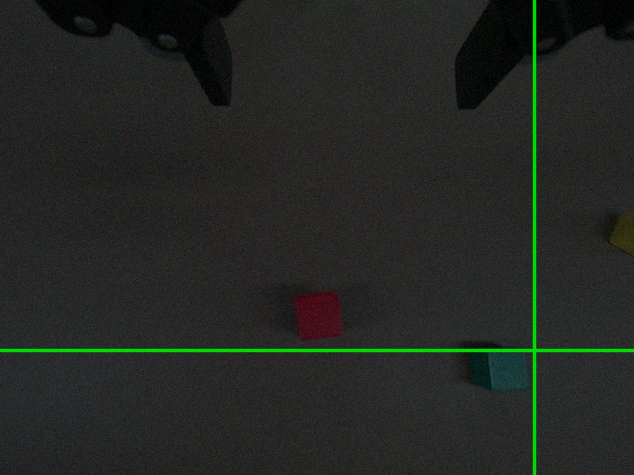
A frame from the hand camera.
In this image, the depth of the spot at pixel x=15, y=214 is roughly 52.9 cm.
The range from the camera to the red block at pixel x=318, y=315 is 46.7 cm.
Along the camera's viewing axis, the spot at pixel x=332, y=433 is 49.3 cm out.
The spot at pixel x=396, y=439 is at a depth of 49.5 cm.
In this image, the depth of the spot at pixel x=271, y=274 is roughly 53.0 cm.
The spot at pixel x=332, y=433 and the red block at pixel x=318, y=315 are 16.2 cm apart.
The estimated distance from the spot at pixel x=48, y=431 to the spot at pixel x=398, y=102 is 65.8 cm.
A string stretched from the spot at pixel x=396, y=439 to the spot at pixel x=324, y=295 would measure 21.3 cm.
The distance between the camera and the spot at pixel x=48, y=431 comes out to 47.7 cm.
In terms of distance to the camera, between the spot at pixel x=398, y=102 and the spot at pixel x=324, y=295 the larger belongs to the spot at pixel x=398, y=102.
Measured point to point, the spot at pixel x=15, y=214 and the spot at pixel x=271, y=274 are 36.7 cm apart.
